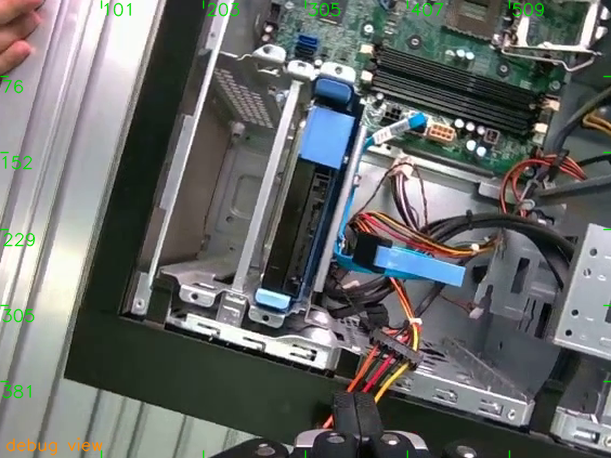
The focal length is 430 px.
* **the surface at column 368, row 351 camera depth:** 20.5 cm
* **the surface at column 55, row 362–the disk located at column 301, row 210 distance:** 29.7 cm
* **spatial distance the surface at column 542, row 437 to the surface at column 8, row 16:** 46.7 cm
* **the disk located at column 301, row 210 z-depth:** 21.1 cm
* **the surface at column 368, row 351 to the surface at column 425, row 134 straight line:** 20.1 cm
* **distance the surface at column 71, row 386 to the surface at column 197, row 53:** 31.9 cm
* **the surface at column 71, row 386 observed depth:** 37.2 cm
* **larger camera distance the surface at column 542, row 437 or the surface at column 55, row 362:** the surface at column 55, row 362
